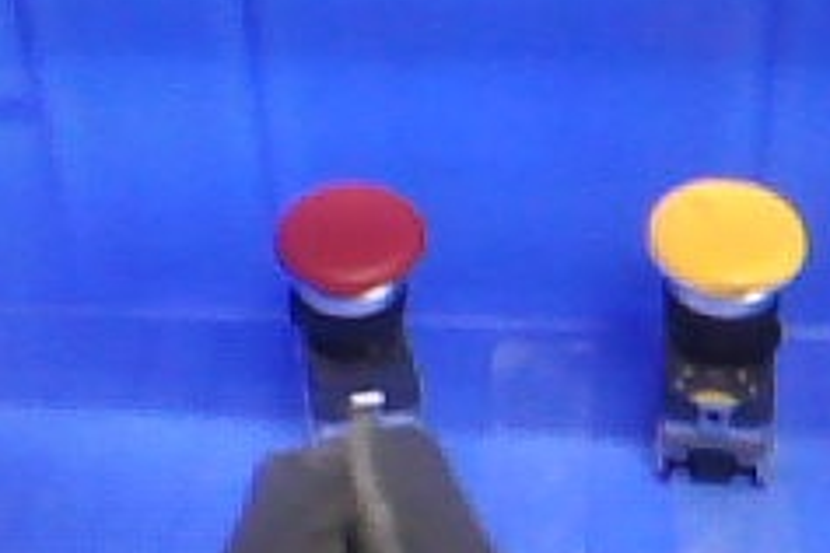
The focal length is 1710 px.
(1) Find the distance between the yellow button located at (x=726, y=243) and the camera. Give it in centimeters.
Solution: 38.8
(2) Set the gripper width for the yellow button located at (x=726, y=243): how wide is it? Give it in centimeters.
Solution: 3.5
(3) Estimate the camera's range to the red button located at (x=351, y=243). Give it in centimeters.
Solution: 39.7
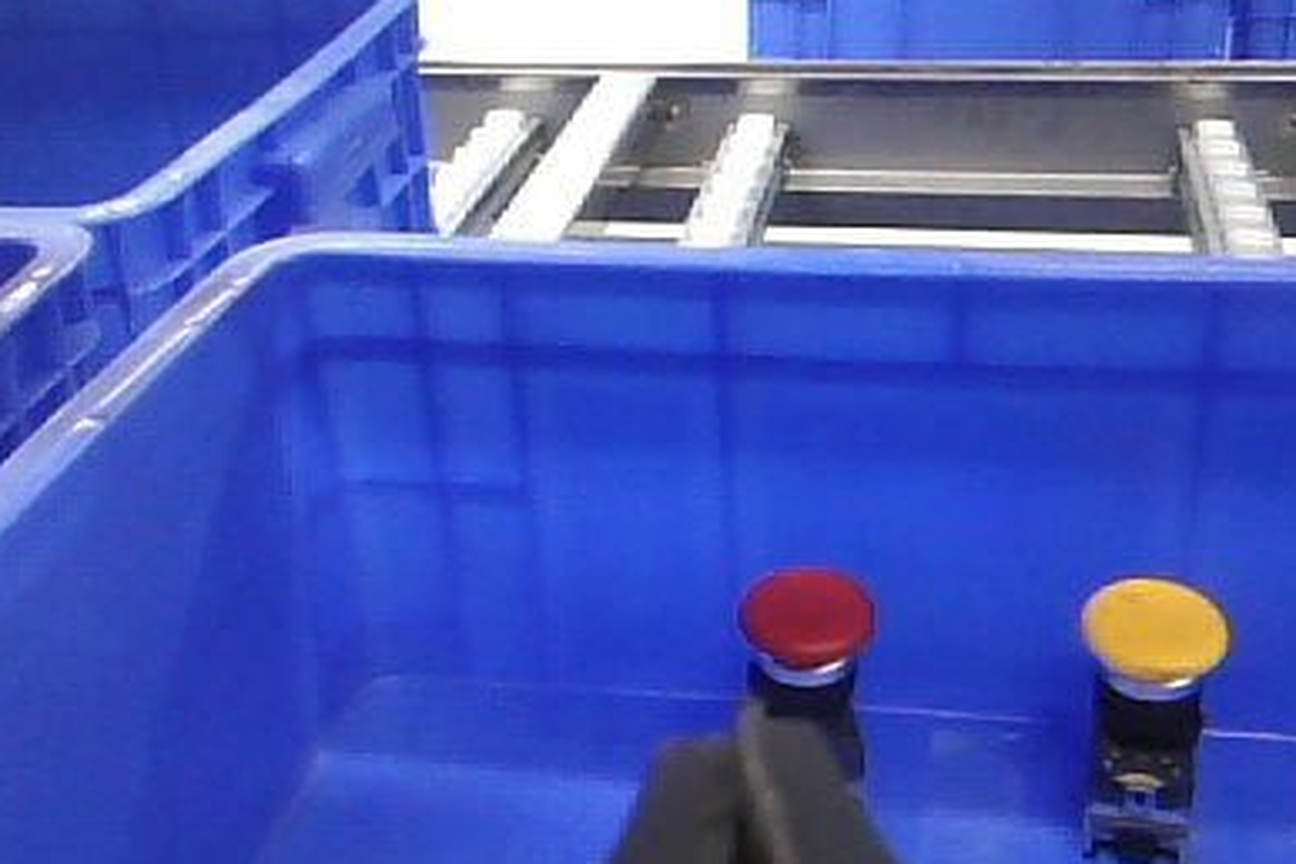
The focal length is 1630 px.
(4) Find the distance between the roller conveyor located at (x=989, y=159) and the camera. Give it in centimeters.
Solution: 91.3
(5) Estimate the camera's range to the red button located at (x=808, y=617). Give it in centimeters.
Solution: 41.9
